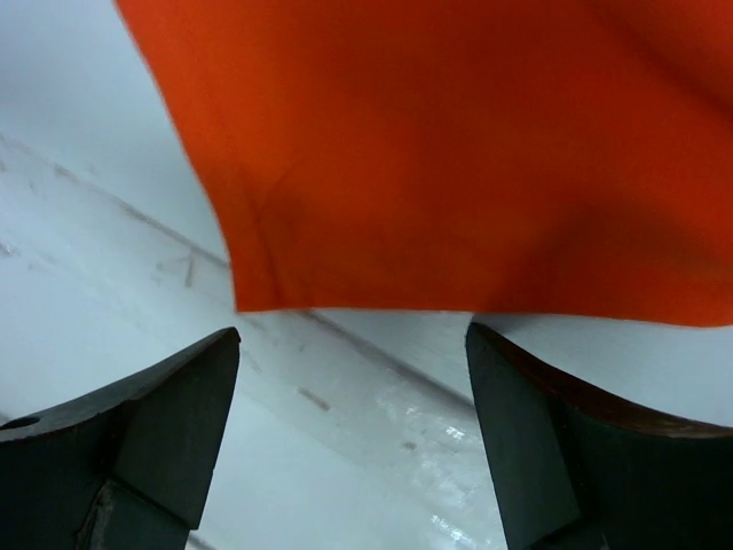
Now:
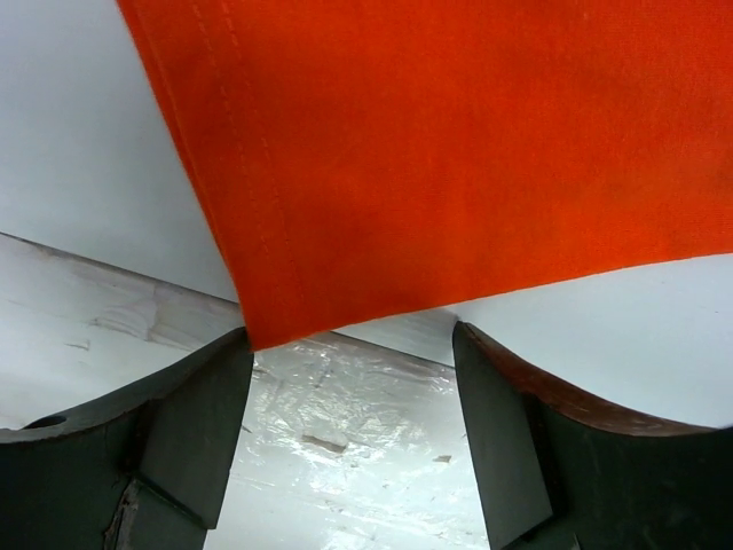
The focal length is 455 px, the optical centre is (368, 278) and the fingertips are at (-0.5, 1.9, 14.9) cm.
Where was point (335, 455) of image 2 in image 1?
[322, 412]
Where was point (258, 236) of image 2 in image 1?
[241, 224]
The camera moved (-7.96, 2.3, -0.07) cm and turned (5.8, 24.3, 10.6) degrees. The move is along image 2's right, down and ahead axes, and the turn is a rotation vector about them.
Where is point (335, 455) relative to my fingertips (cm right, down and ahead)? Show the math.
Match in image 1: (322, 412)
Lens distortion: small
With the camera's turn undone = (322, 412) rotated by (-5.8, -24.3, -10.6) degrees = (136, 514)
Shift in x = 136 - 335 = -199 px
Pixels from centre = 136 - 368 = -232 px
Depth = (focal length · move right - pixels from centre · move ahead) / shift = (455 · (-7.96) - (-232) · (-0.07)) / (-199) = (-3621.8 - 16.24) / (-199) = -3638.04 / (-199) = 18.3 cm
Right of the camera = (x - centre x) · depth / focal length = (335 - 368) · 18.3 / 455 = -1.3 cm
Down from the camera = (y - centre y) · depth / focal length = (455 - 278) · 18.3 / 455 = 7.1 cm
From the fingertips = (right, down, depth) - fingertips = (-1.3, 7.1, 18.3) - (-0.5, 1.9, 14.9) = (-0.8, 5.2, 3.4) cm
Between the fingers? no
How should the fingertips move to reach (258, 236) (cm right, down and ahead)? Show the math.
Match in image 1: (241, 224)
Lens distortion: small
With the camera's turn undone = (241, 224) rotated by (-5.8, -24.3, -10.6) degrees = (-16, 314)
Shift in x = -16 - 258 = -274 px
Pixels from centre = -16 - 368 = -384 px
Depth = (focal length · move right - pixels from centre · move ahead) / shift = (455 · (-7.96) - (-384) · (-0.07)) / (-274) = (-3621.8 - 26.88) / (-274) = -3648.68 / (-274) = 13.3 cm
Right of the camera = (x - centre x) · depth / focal length = (258 - 368) · 13.3 / 455 = -3.2 cm
Down from the camera = (y - centre y) · depth / focal length = (236 - 278) · 13.3 / 455 = -1.2 cm
From the fingertips = (right, down, depth) - fingertips = (-3.2, -1.2, 13.3) - (-0.5, 1.9, 14.9) = (-2.7, -3.1, -1.6) cm
Between the fingers? no
